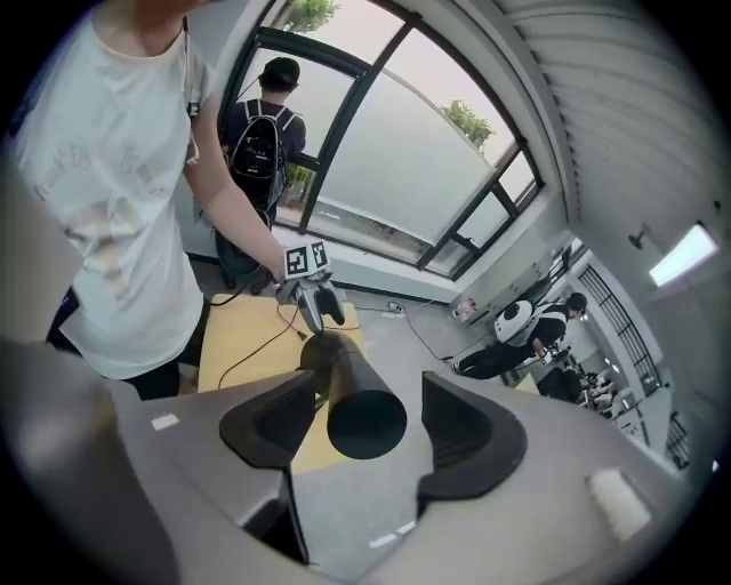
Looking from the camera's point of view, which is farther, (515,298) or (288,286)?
(515,298)

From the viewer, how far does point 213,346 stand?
429 millimetres

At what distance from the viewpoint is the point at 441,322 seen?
2521 mm

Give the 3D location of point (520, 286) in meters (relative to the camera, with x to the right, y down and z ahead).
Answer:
(2.365, -0.045, 2.185)

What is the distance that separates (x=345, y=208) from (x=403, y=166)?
28.08 inches

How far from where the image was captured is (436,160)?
141.9cm

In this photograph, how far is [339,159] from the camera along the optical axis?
4.253 feet

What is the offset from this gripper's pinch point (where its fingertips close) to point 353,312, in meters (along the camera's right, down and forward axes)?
(-0.068, 0.060, 0.720)

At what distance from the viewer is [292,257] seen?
0.334 metres

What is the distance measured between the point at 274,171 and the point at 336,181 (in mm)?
839

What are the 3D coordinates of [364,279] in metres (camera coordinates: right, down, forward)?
(-0.047, -0.115, 2.010)

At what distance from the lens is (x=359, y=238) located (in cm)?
201.5

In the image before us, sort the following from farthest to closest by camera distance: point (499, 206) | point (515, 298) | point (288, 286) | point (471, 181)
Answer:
point (515, 298) → point (499, 206) → point (471, 181) → point (288, 286)

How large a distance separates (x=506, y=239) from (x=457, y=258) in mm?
843

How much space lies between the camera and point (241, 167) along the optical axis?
2.141 feet

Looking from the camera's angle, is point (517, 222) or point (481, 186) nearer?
point (481, 186)

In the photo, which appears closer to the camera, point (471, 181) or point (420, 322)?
point (471, 181)

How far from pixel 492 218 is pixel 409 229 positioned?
131.0 cm

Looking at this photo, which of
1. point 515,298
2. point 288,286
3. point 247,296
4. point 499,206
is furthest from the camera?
point 515,298

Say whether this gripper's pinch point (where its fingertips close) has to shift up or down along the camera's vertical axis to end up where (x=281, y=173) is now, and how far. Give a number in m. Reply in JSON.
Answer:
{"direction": "up", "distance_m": 0.696}

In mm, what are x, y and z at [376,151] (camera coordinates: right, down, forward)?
(66, -1226, 1294)

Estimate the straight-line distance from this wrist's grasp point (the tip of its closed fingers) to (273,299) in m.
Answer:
0.673

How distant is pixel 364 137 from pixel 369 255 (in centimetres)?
122.9

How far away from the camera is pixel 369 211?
1757 mm

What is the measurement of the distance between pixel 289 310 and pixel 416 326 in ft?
6.003

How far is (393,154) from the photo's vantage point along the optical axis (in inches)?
52.66

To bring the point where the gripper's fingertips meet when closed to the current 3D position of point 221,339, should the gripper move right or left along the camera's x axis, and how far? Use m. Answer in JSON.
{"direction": "left", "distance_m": 0.484}
